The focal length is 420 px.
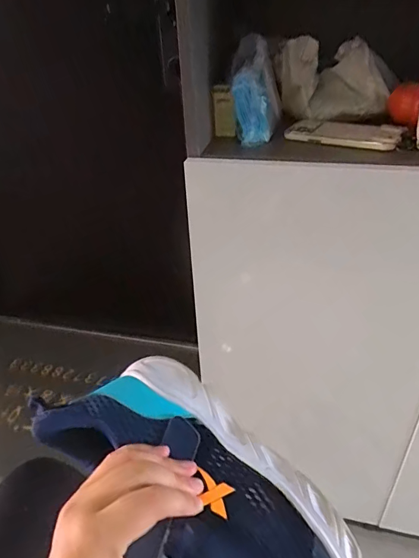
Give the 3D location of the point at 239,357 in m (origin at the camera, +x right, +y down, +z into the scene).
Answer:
(0.056, 0.147, 0.793)

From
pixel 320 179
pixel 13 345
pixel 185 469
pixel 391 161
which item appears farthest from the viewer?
pixel 13 345

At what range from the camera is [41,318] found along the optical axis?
1641mm

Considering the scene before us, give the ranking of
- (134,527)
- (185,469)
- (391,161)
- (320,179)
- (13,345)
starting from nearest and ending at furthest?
(134,527)
(185,469)
(391,161)
(320,179)
(13,345)

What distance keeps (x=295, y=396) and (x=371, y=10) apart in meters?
0.642

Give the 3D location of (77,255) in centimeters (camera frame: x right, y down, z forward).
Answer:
(-44.0, -7.8, 140.0)

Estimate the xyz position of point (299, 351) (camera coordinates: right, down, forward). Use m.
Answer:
(0.170, 0.136, 0.798)

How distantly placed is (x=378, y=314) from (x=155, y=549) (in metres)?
0.618

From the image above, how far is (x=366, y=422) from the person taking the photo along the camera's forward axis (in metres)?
0.799

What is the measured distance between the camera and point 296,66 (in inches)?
23.74

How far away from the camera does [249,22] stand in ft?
1.804

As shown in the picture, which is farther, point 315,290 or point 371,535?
point 371,535

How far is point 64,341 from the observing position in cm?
140.0

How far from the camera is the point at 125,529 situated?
245 mm

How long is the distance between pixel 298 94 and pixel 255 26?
11.5cm

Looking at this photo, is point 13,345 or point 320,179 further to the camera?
point 13,345

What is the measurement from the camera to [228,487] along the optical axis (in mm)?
293

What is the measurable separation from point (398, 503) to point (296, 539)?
76.3cm

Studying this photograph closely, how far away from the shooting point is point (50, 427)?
0.321 meters

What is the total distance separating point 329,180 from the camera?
0.602m

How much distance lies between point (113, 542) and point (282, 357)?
59.0 centimetres

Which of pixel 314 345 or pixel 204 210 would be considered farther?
pixel 314 345

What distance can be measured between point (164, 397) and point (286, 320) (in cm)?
47.5
